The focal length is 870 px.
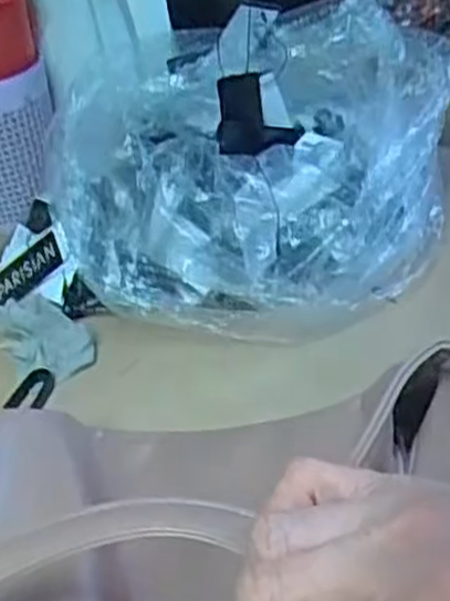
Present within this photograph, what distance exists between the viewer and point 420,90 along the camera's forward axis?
595 millimetres

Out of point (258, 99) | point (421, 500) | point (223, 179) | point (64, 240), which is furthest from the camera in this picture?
point (258, 99)

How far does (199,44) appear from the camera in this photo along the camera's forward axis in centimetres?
61.4

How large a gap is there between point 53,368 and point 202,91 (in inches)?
9.01

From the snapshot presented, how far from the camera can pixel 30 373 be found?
1.723 ft

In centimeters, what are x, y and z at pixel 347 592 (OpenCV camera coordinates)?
(3.3, 7.8, 22.7)

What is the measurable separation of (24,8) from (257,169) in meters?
0.258

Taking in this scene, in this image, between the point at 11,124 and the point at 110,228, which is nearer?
the point at 110,228

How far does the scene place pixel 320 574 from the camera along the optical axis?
22.9cm

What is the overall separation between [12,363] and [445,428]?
0.282 metres

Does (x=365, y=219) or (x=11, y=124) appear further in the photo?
(x=11, y=124)

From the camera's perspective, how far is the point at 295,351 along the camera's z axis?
530 millimetres

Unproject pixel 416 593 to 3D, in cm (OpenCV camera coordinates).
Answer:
(4.8, 7.4, 21.4)

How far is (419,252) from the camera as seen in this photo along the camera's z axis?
574mm

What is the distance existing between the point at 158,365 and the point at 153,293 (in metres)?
0.047

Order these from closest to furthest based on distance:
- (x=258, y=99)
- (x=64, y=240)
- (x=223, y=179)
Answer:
(x=223, y=179) → (x=64, y=240) → (x=258, y=99)

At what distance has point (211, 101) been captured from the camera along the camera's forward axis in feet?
2.095

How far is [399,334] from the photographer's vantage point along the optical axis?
1.758 ft

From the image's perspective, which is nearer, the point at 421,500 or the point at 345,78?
the point at 421,500

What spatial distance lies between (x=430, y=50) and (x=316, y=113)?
0.295 feet

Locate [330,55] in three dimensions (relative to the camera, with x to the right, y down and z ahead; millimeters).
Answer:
(72, -165, 620)

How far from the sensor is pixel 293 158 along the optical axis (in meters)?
0.528

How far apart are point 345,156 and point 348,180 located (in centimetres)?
2.0
